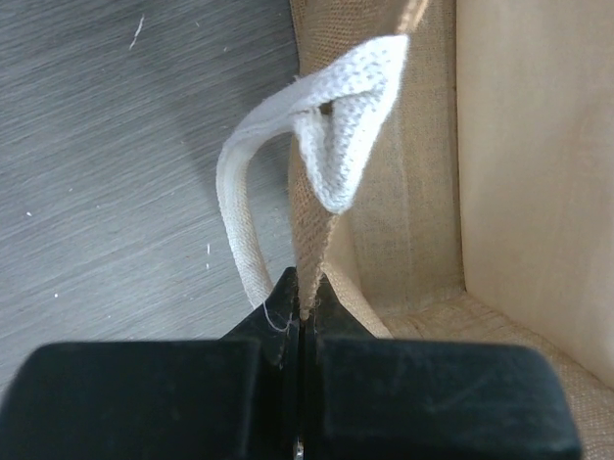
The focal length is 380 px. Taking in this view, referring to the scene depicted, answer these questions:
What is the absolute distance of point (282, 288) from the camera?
4.74 inches

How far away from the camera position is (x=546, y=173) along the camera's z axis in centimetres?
27.1

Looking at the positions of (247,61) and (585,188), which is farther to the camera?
(247,61)

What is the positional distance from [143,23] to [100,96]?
0.196 feet

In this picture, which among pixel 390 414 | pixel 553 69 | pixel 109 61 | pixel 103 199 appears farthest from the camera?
pixel 103 199

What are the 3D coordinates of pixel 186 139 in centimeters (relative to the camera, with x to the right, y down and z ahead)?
(-9.5, -7.1, 30.2)

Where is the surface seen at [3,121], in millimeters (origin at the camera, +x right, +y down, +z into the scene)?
(-213, -76, 267)

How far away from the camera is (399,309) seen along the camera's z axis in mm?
387

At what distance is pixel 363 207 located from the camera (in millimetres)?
354

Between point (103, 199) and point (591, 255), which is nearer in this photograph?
point (591, 255)

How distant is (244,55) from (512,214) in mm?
246

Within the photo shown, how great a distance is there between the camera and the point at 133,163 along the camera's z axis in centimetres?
29.9

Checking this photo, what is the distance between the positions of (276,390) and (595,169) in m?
0.274

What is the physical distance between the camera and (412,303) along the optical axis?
15.31 inches

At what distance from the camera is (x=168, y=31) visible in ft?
0.892

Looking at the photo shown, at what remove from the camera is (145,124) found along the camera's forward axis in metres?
0.291

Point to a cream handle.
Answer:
(332, 144)

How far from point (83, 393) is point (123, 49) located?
0.298 metres
